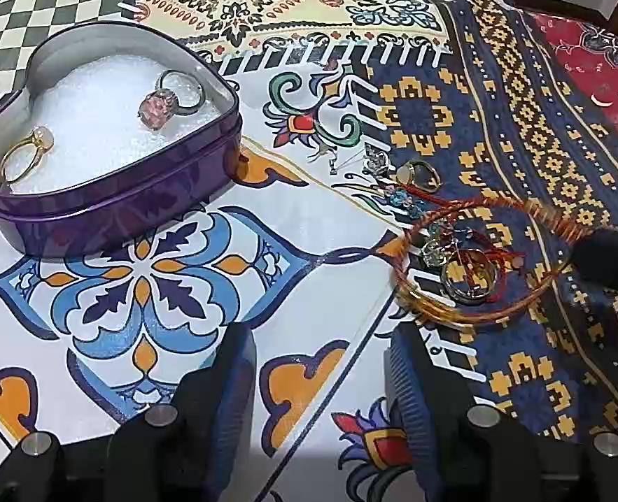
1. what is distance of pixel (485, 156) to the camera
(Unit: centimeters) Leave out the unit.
20.3
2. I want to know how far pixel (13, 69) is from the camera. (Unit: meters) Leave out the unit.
0.172
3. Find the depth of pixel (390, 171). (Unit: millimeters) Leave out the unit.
188
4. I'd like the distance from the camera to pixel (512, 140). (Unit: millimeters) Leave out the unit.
208
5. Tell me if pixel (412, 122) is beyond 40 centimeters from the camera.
no
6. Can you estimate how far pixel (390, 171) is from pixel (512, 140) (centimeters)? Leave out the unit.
8.0
